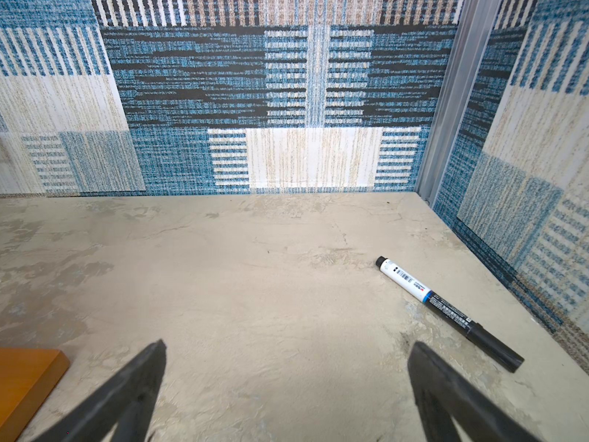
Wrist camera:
### How much distance separates the camera from the black marker at pixel <445, 311>, in centimeters? Use a full sentence.
The depth of the black marker at pixel <445, 311> is 25.2cm.

### How much distance separates the camera from pixel <85, 243>, in centimeters? Use a full sentence.
The depth of pixel <85, 243> is 34.1cm.

### How much distance separates the camera from pixel <299, 128>, in centimeters? Use a full sentence.
The depth of pixel <299, 128> is 45.8cm.

### How much distance separates the camera from pixel <226, 112>, in centimeters? Use a full sentence.
The depth of pixel <226, 112> is 43.7cm.

### How much distance separates the camera from pixel <519, 386>, in centimeters? Use a full sentence.
The depth of pixel <519, 386> is 20.8cm.

